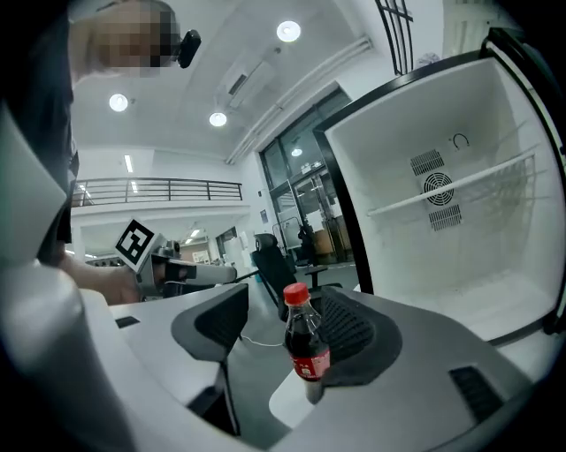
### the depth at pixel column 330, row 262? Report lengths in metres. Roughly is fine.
3.45

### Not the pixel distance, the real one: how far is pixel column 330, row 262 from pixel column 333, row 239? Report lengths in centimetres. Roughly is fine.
66

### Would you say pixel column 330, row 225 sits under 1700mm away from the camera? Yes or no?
No

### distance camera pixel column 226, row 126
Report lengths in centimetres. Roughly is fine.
404

